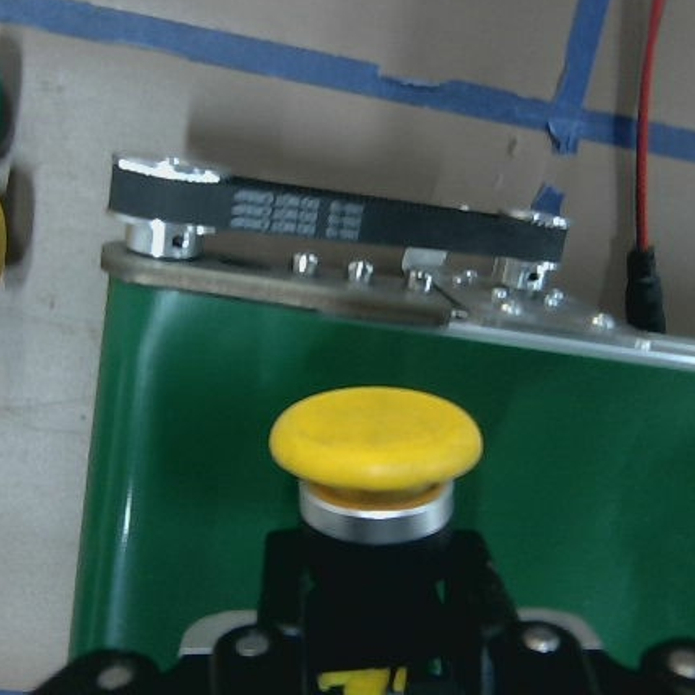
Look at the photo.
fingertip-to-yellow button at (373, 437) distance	4.0 centimeters.
